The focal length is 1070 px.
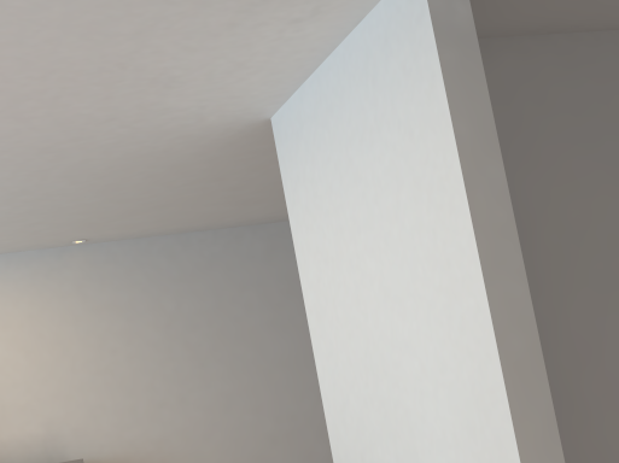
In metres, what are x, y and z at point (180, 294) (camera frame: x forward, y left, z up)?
(10.24, 1.24, -0.61)

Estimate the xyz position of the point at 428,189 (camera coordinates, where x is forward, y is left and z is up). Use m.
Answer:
(5.21, -0.57, 0.20)

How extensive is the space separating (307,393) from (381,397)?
4.57 m

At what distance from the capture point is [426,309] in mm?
5350

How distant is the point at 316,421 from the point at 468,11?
239 inches

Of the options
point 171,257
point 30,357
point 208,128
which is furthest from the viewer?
point 171,257

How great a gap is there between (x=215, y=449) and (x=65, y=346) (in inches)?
67.4

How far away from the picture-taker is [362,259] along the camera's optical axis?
6.00 meters

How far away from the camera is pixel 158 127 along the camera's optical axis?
684 centimetres

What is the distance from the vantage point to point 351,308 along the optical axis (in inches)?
245

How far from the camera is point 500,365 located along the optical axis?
4756 mm

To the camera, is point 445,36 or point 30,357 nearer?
point 445,36

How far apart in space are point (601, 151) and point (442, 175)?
1.79 meters

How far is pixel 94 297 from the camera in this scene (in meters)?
9.96

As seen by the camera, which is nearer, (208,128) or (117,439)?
(208,128)

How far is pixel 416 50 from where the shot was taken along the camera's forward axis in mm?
5179

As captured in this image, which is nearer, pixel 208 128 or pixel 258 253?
pixel 208 128

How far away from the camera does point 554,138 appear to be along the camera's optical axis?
6.38 metres

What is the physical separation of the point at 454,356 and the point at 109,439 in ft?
17.7

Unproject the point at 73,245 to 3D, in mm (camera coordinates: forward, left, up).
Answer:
(9981, 2225, -130)

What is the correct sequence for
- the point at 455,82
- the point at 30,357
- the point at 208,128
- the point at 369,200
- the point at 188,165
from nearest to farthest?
the point at 455,82 < the point at 369,200 < the point at 208,128 < the point at 188,165 < the point at 30,357

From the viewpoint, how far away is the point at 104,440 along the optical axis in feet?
31.8

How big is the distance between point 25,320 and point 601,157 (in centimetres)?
554
